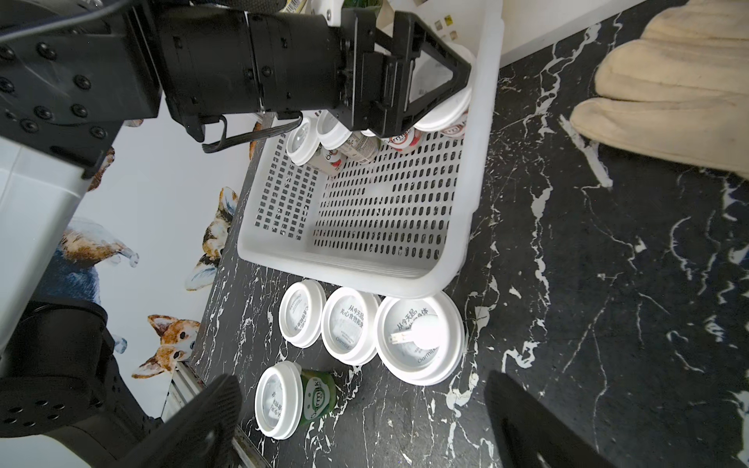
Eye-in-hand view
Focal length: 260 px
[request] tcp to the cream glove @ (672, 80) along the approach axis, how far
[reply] Approx. 163 millimeters.
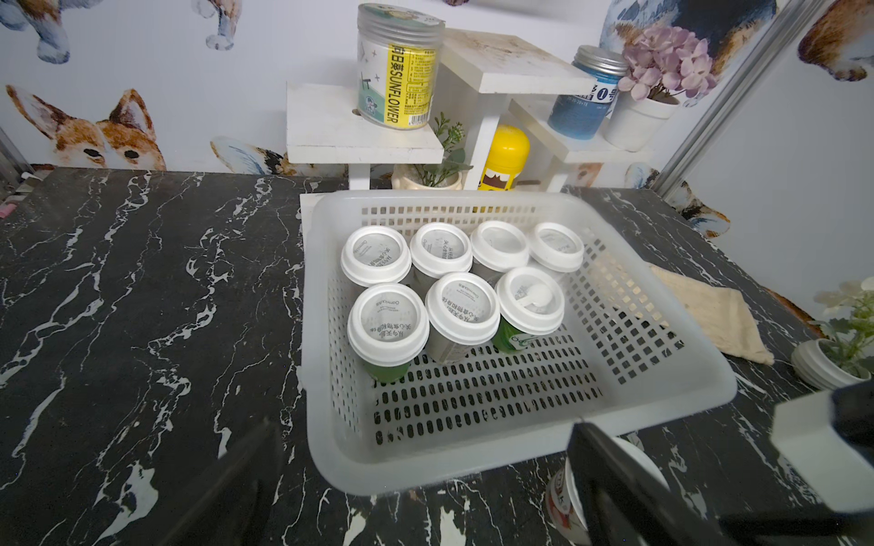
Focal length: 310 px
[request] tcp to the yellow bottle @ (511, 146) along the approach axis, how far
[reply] Approx. 383 millimeters.
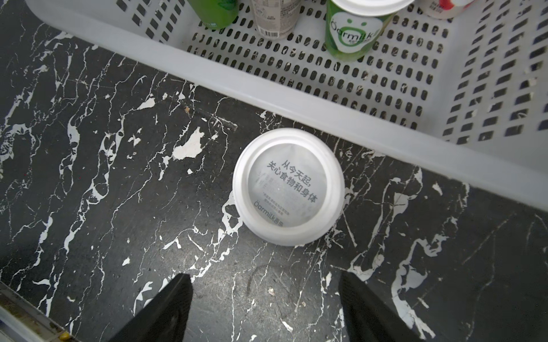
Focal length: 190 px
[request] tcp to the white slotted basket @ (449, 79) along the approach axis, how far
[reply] Approx. 132 millimeters.
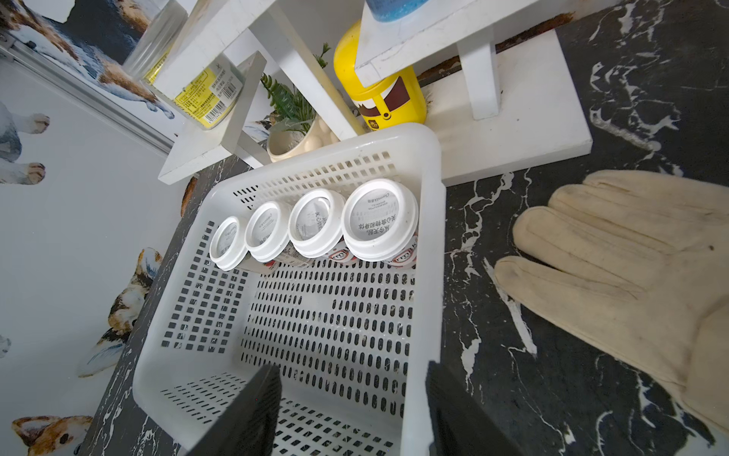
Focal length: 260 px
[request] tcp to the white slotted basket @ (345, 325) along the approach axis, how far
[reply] Approx. 151 millimeters.
